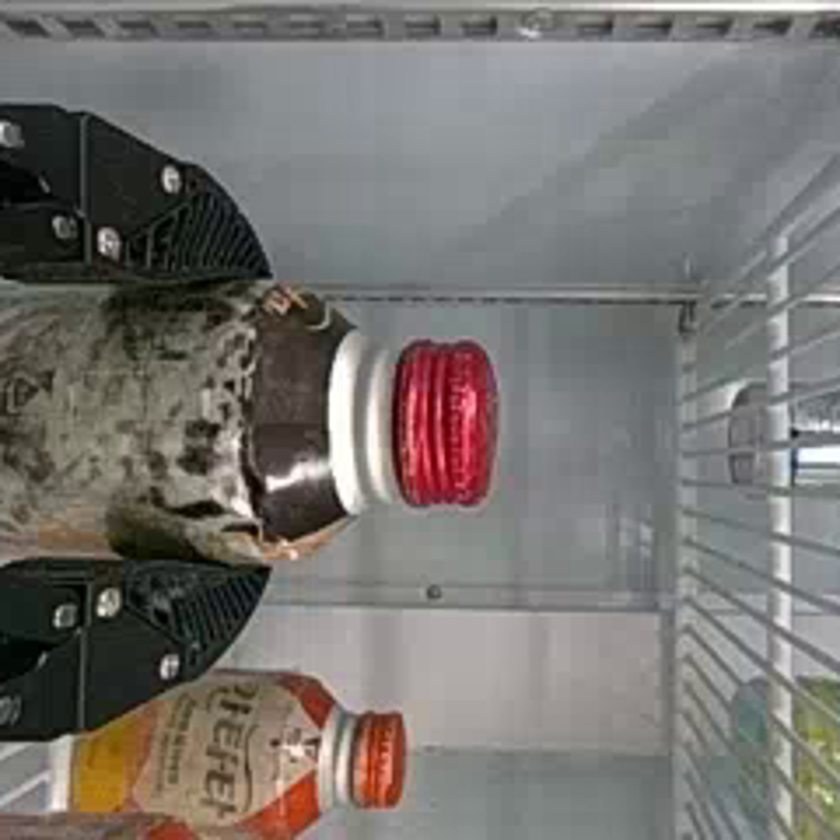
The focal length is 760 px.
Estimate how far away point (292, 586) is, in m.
0.482
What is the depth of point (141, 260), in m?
0.136
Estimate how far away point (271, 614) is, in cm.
46.7
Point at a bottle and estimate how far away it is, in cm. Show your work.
Pixel: (239, 757)
Edges: (75, 756), (404, 756)
Apparent size = 404 − 75 = 329 px
Real size ≈ 12.9 cm
Depth = focal length × real size / apparent size = 760 × 12.9 / 329 = 29.8 cm
